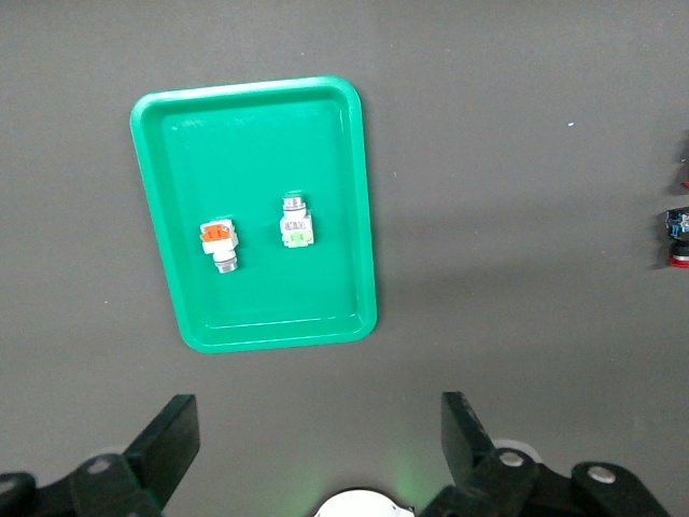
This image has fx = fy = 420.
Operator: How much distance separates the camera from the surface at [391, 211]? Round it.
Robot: approx. 21in
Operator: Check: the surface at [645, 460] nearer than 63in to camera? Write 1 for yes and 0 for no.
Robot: 1
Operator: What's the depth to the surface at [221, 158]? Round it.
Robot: approx. 20in
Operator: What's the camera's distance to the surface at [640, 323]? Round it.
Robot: approx. 23in
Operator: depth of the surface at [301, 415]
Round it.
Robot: approx. 25in
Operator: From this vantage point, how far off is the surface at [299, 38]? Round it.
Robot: approx. 19in
